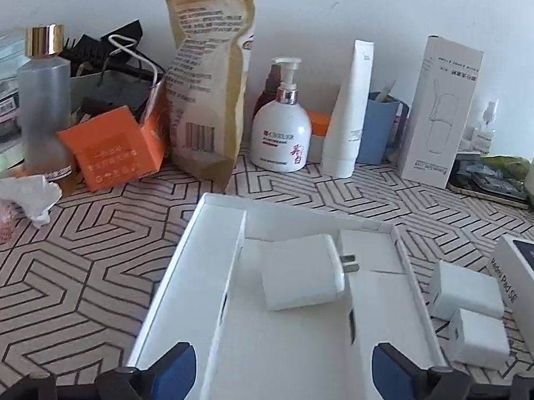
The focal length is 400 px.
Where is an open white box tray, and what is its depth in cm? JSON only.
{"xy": [170, 296], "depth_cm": 23.6}
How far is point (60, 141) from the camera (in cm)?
34.1
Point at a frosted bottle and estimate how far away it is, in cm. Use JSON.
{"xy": [43, 111], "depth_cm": 31.7}
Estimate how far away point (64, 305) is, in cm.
25.3
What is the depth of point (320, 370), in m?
0.24
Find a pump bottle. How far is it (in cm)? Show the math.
Position in the image: (281, 132)
Endpoints: (258, 110), (309, 119)
Span in pixels = √((309 − 258)² + (119 − 110)²) = 52 px
Actual span ≈ 6.5 cm
Distance from the camera = focal length × actual span / span in pixels = 400 × 6.5 / 52 = 50.0 cm
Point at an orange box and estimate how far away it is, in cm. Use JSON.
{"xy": [111, 148], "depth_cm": 36.3}
